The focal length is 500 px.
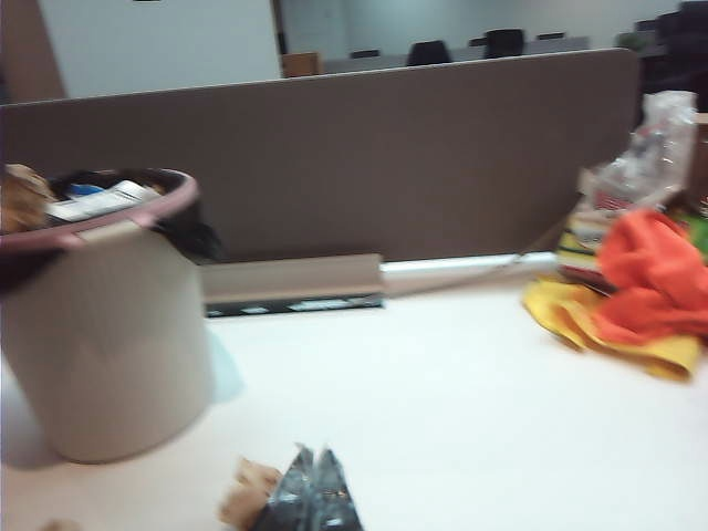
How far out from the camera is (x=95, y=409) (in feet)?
1.627

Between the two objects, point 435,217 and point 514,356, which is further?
point 435,217

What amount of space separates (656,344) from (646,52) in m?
2.901

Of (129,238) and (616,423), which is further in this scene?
(616,423)

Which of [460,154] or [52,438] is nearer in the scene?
[52,438]

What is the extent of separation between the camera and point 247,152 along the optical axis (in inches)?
32.28

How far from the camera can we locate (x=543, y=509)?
1.403 ft

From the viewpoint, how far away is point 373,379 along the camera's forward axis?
2.030 ft

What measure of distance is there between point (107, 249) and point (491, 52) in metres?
3.153

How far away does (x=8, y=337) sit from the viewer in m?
0.458

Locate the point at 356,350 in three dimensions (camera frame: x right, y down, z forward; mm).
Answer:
(-5, 118, 684)

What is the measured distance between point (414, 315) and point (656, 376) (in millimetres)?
319

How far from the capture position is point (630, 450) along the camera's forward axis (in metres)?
0.477

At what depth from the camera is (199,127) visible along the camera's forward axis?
806 millimetres

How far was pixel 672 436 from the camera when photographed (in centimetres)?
48.9

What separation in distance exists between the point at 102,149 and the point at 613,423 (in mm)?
822

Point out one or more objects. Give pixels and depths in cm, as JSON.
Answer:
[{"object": "trash can", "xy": [105, 333], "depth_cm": 46.8}]

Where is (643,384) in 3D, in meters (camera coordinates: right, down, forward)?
(0.316, 0.135, 0.566)
